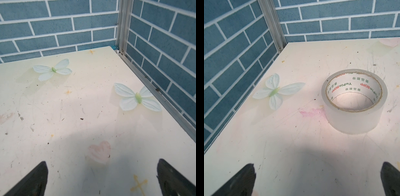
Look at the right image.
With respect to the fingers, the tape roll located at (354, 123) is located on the right.
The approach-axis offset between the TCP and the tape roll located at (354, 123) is 8 centimetres.
